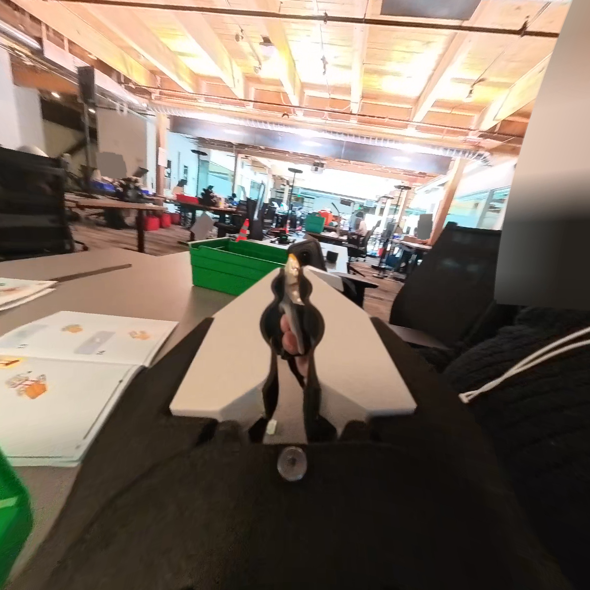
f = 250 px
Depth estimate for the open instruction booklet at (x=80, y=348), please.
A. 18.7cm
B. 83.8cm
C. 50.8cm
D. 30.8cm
D
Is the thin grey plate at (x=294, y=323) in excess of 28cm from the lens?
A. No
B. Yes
A
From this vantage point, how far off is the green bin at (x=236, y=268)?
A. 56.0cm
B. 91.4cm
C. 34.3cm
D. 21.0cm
A
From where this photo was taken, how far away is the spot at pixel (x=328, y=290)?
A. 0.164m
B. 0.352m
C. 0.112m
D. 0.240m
C
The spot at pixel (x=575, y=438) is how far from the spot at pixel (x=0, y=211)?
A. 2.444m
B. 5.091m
A
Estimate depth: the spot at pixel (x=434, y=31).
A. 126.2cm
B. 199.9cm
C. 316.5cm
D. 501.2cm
C
